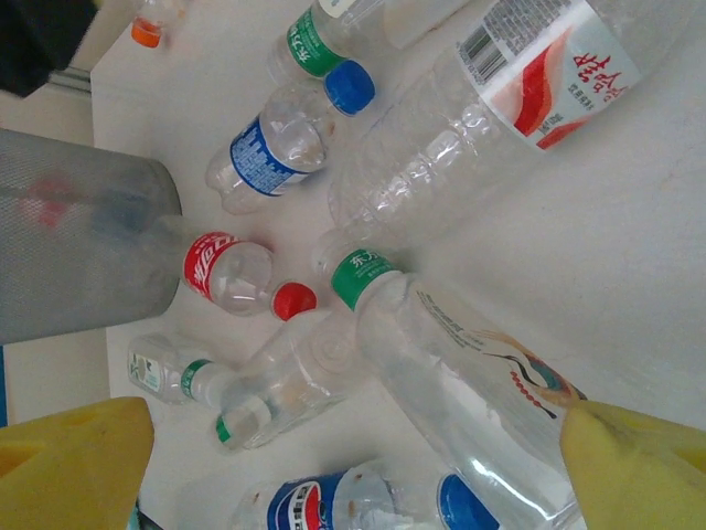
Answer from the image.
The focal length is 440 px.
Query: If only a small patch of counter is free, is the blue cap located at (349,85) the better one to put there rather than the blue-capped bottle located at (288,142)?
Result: Yes.
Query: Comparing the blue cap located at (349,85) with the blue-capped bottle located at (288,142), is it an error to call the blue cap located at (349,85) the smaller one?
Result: No.
